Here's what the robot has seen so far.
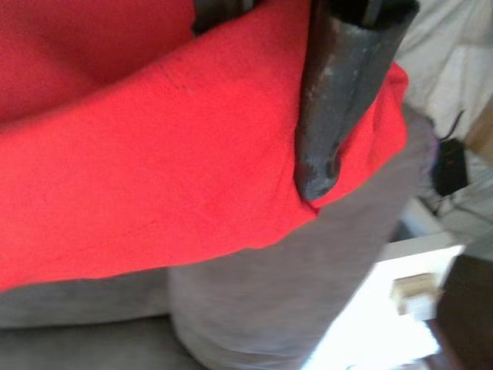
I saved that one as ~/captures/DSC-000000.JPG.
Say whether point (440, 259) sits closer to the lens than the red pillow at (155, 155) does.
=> Nope
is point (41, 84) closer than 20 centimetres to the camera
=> Yep
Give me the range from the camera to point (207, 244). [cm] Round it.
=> 8
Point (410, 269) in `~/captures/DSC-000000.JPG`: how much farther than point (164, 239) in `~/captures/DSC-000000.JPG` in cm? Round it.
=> 72
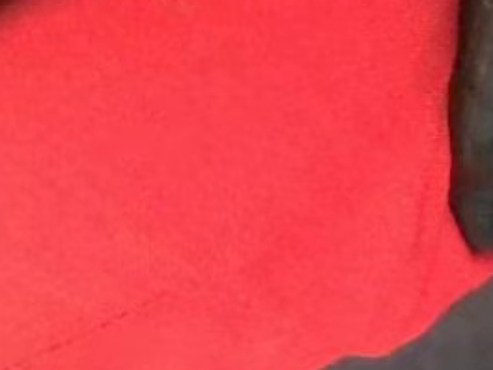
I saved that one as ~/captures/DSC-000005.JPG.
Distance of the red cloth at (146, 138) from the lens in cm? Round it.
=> 6
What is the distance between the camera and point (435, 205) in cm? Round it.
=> 7
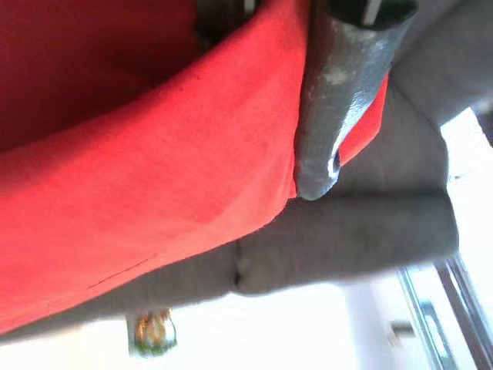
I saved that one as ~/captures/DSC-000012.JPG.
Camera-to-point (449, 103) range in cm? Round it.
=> 85
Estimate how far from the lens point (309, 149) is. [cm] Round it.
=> 7
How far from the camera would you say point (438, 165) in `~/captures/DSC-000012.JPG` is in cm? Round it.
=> 87
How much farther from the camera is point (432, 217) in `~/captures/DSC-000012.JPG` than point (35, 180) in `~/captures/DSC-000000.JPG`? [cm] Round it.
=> 78
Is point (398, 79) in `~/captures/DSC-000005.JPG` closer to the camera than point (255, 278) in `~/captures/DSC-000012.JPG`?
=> Yep
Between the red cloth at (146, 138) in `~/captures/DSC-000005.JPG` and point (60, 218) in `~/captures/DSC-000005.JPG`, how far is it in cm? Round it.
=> 1
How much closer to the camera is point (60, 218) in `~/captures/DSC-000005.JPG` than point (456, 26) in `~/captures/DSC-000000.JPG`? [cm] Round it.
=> 67
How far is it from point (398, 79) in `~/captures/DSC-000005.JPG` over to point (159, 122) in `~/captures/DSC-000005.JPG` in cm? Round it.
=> 2
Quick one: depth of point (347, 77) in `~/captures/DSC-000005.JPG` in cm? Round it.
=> 6
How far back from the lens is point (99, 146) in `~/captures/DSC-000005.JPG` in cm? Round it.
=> 6
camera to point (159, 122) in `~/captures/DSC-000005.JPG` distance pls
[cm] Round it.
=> 6
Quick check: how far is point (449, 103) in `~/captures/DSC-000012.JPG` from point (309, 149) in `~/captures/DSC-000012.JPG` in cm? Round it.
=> 99
